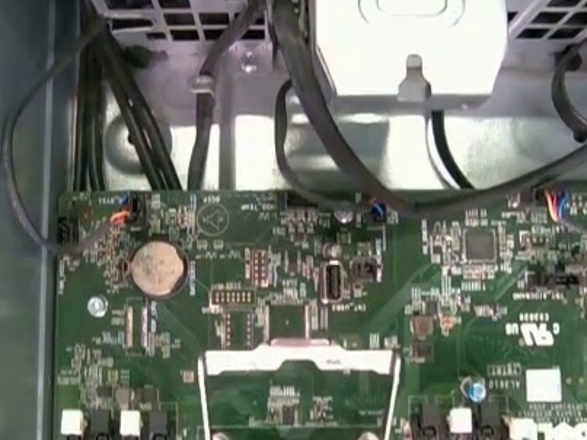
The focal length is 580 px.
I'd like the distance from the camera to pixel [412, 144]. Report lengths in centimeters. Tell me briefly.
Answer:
About 24.2 centimetres from the camera.
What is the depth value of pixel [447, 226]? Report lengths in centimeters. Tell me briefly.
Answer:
The depth is 22.5 centimetres.
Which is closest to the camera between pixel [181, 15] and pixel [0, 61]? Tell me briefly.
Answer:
Pretty sure it's pixel [0, 61].
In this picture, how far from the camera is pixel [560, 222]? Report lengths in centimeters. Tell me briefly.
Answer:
Estimated at 21.0 centimetres.
